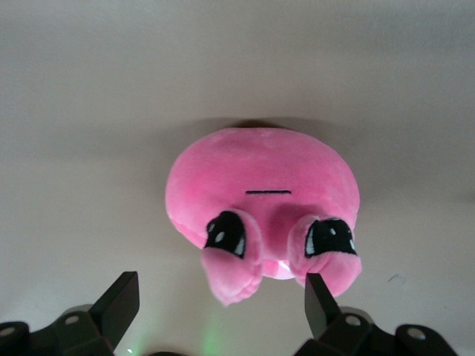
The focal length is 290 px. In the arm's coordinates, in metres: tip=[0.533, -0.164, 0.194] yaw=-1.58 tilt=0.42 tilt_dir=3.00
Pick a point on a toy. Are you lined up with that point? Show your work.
Toy: at (264, 198)
Spot straight below the gripper: (223, 276)
Gap right in the picture ~ 0.025 m
Gap up in the picture ~ 0.015 m
Picture right, in the arm's axes = (cos(yaw), sin(yaw)) = (cos(-1.58), sin(-1.58)) = (-0.009, -1.000)
Picture up, in the arm's axes = (-sin(yaw), cos(yaw)) = (1.000, -0.009)
Move = gap right * picture right + gap up * picture up = 0.025 * (-0.009, -1.000) + 0.015 * (1.000, -0.009) = (0.015, -0.025) m
Goal = tip + move = (0.533, -0.164) + (0.015, -0.025) = (0.548, -0.189) m
Distance to move = sqrt(0.015**2 + (-0.025)**2) = 0.029 m
Lined up (within 0.02 m)? 0.029 >= 0.02, so no
